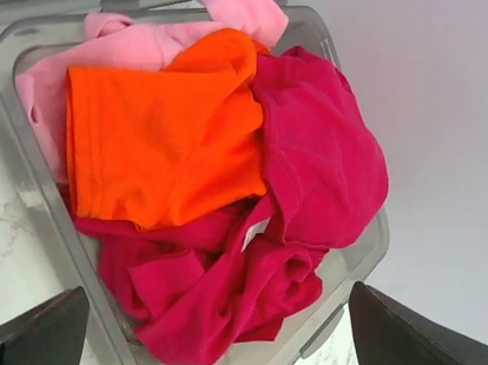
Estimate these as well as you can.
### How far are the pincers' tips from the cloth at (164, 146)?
0.202 m, roughly.

